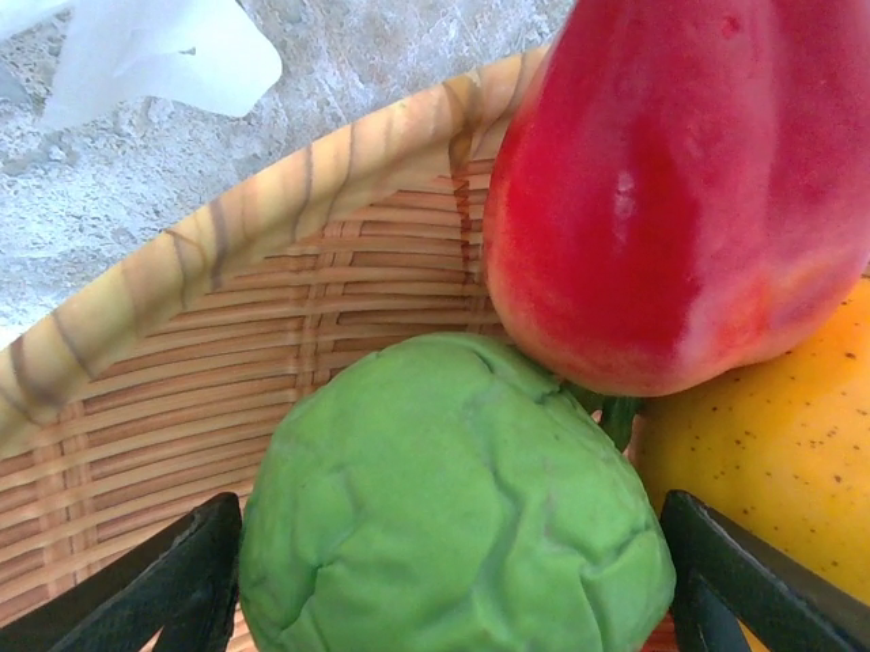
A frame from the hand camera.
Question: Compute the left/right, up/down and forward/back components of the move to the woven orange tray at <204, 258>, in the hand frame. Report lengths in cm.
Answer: 3.7 cm left, then 4.8 cm up, then 0.4 cm forward.

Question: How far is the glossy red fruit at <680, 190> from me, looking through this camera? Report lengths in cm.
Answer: 6.7 cm.

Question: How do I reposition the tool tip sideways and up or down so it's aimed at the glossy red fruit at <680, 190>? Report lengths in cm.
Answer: 2.8 cm right, then 5.9 cm up.

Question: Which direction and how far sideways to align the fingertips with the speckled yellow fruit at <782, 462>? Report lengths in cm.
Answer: 5.3 cm right.

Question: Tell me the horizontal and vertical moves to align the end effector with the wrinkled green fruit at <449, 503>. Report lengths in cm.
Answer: 0.1 cm left, then 2.2 cm up.

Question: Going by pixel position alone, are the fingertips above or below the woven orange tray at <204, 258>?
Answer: Below.

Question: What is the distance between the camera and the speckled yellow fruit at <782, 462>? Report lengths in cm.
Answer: 8.5 cm.

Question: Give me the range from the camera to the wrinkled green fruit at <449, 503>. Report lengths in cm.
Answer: 6.9 cm.

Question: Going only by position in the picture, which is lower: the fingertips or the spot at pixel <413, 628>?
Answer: The spot at pixel <413, 628>.

